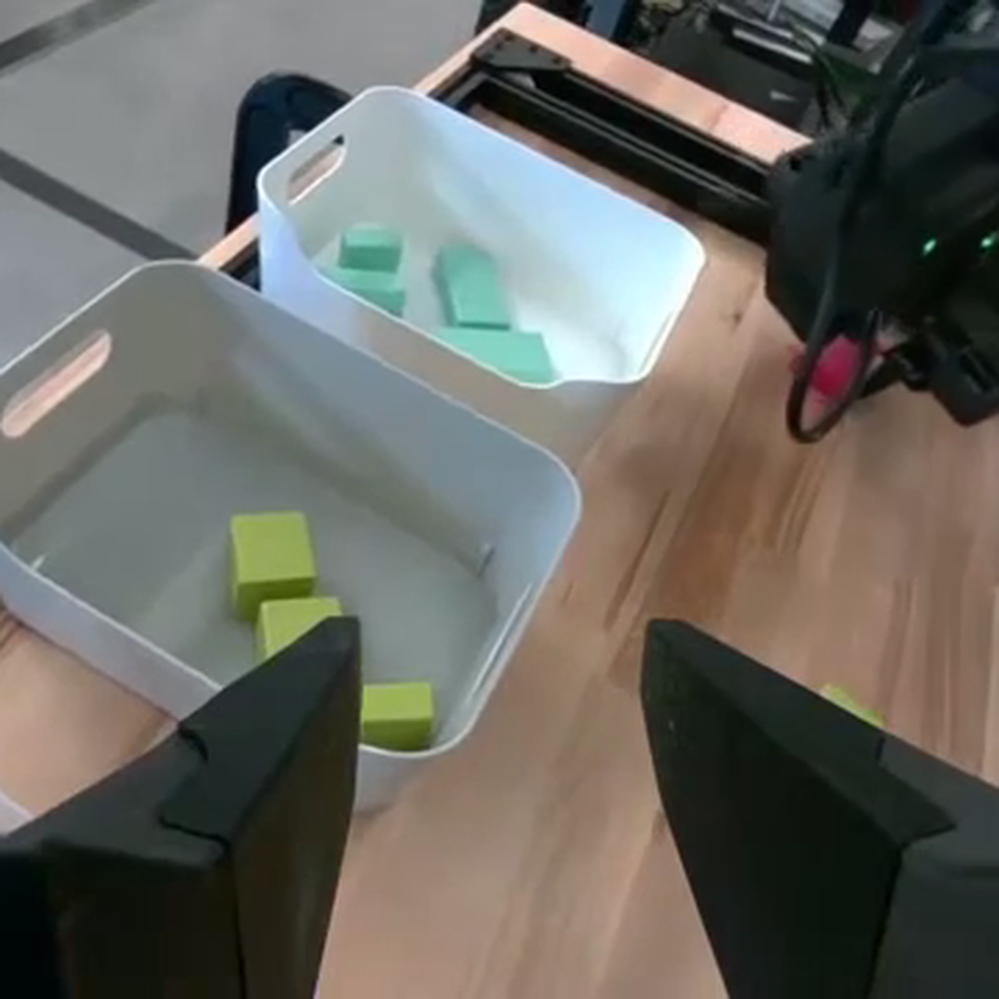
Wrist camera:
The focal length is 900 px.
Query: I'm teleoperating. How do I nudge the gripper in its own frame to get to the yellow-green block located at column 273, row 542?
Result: 7.4 cm to the left, 7.7 cm down, 22.7 cm forward
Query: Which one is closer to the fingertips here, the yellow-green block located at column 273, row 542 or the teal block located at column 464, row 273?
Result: yellow-green block
